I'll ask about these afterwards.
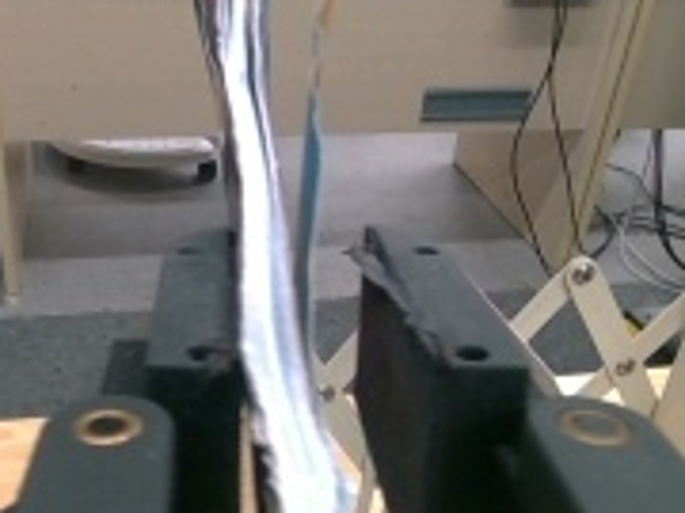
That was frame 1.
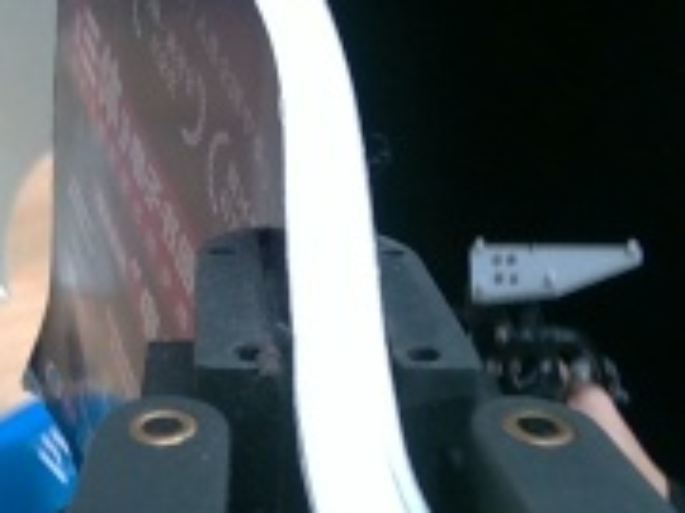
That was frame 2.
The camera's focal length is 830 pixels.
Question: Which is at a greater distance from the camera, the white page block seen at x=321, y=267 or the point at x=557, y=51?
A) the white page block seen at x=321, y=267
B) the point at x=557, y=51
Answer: B)

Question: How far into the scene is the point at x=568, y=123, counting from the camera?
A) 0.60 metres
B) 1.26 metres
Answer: B)

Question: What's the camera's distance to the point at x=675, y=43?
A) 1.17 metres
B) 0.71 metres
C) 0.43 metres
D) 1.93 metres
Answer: A)

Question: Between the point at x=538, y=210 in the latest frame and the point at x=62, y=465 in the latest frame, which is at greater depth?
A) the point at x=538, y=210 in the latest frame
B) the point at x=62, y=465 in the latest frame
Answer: A)

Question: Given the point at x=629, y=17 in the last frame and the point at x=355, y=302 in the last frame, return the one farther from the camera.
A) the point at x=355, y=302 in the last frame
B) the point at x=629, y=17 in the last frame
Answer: B)

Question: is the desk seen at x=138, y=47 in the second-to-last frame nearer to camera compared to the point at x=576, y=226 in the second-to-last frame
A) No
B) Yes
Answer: B)

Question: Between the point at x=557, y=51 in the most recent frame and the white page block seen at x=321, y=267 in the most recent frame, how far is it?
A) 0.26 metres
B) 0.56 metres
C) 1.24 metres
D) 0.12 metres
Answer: C)

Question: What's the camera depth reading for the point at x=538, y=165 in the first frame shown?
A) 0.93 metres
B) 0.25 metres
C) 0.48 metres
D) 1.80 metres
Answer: D)

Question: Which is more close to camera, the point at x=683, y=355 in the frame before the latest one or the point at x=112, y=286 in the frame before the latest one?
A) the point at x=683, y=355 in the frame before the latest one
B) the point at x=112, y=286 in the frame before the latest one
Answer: A)

